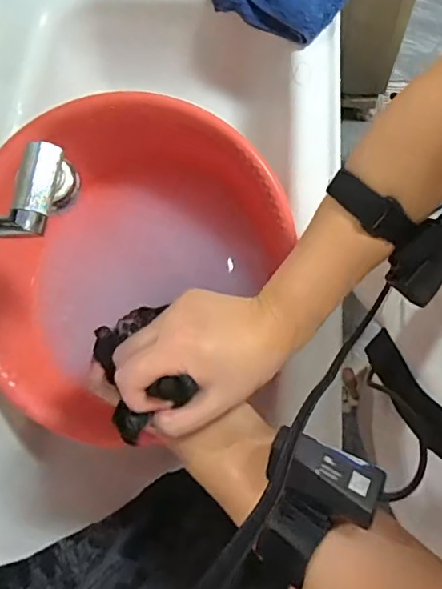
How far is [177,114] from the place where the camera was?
54.9 centimetres

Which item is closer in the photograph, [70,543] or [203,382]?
[203,382]

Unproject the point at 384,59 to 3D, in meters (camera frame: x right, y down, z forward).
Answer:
(0.406, -0.583, 1.185)

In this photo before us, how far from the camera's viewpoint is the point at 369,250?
0.352 m

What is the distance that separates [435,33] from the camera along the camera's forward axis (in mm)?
1451

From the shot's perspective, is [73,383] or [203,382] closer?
[203,382]

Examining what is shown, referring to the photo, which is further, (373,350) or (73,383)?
(73,383)

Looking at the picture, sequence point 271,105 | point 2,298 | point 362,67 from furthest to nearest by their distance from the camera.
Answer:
point 362,67, point 271,105, point 2,298

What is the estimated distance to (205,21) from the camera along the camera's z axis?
27.24 inches

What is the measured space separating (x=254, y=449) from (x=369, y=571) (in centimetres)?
10.1

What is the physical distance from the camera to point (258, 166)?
531 millimetres

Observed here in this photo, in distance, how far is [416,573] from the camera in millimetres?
323

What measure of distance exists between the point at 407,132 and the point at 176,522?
0.450 meters

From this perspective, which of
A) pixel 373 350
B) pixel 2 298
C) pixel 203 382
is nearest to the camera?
pixel 203 382

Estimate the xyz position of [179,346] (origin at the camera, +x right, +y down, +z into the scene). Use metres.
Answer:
(-0.025, 0.031, 0.353)

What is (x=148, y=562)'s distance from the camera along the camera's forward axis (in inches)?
21.87

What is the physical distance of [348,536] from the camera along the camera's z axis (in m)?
0.342

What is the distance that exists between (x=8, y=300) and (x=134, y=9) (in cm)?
40.9

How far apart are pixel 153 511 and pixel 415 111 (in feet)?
1.550

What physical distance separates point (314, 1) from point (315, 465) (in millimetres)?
524

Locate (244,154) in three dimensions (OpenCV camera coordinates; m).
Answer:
(0.025, -0.148, 0.534)

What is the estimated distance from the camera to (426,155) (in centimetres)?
31.1
